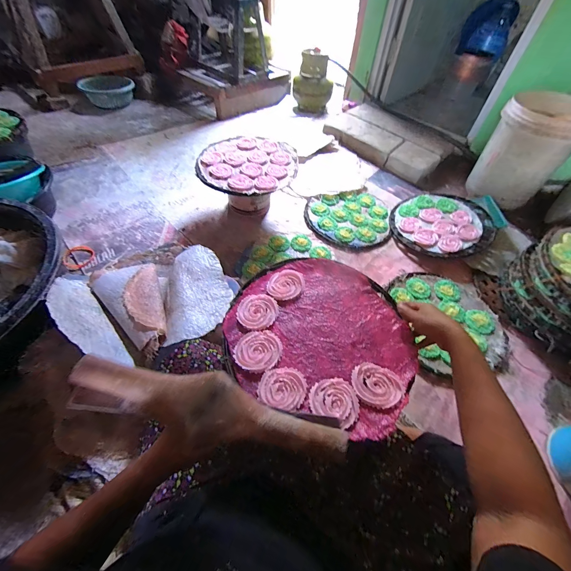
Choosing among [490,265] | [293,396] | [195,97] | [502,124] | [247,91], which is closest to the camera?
[293,396]

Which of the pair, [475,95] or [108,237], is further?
[475,95]

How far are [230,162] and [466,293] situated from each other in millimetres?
951

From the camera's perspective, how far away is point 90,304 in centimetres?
70.2

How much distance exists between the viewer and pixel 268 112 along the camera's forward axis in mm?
1808

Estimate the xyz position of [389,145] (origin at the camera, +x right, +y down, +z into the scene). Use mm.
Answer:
(554, -745, 1433)

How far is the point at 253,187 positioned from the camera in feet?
2.98

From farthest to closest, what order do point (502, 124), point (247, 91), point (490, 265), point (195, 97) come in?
1. point (195, 97)
2. point (247, 91)
3. point (502, 124)
4. point (490, 265)

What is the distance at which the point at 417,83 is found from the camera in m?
1.86

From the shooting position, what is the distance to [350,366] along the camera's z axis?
1.616ft

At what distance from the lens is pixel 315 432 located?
0.27 meters

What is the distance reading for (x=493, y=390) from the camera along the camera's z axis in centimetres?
34.6

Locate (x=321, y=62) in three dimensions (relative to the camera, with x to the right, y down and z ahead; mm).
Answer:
(224, -1392, 1689)

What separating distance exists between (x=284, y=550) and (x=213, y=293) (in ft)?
1.76

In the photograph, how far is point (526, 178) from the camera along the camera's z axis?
1.12 metres

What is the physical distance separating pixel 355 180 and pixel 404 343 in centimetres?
100.0

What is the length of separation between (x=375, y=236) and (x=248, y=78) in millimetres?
1295

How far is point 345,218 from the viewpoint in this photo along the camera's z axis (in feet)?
3.73

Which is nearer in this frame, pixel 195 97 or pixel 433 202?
pixel 433 202

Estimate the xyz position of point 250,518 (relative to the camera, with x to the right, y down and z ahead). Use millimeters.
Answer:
(-55, 368, 426)

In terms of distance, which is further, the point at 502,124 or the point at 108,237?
the point at 502,124

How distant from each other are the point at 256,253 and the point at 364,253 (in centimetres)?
41.0

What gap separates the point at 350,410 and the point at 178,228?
0.90m
